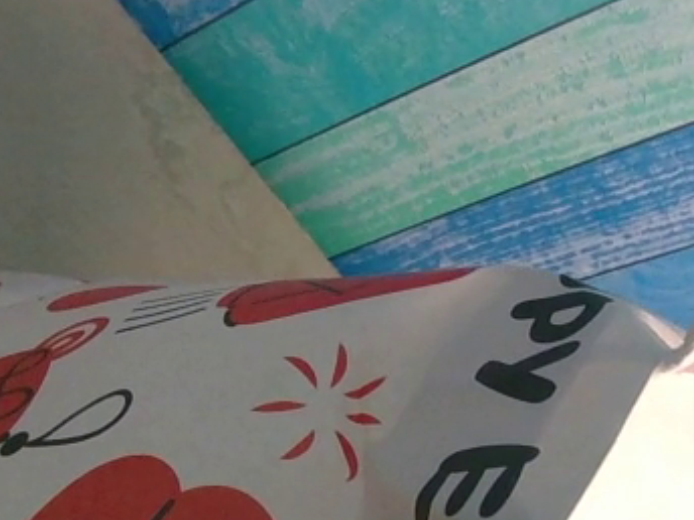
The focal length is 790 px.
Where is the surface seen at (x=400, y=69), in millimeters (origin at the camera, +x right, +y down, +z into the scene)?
(34, -119, 499)

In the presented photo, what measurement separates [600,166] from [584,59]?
0.254 feet

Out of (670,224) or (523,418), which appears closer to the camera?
(523,418)

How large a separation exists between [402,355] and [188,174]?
383 mm

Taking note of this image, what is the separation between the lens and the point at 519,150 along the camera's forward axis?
517 millimetres

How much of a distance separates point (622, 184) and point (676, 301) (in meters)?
0.12

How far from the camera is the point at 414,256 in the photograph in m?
0.60

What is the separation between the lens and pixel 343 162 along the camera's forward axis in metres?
0.56

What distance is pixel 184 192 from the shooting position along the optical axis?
0.49 metres

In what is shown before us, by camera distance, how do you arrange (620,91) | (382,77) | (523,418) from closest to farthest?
(523,418), (620,91), (382,77)

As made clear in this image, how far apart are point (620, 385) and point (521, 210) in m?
0.45

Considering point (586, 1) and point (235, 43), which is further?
point (235, 43)

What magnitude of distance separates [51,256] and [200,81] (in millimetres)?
185

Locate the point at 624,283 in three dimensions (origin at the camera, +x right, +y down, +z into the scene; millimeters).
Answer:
(207, 17, 568)

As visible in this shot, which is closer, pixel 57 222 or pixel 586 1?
pixel 57 222

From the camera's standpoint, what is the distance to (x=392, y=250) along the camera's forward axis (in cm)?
59.6

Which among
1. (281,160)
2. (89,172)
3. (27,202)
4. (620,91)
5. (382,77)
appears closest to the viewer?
(27,202)

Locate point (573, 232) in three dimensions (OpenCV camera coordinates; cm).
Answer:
(16.2, -2.0, 55.0)

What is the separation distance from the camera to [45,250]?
0.40 meters

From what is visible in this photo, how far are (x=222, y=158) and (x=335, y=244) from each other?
118 millimetres

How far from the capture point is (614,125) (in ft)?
1.60

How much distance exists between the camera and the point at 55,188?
41.7 centimetres

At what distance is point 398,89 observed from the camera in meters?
0.51
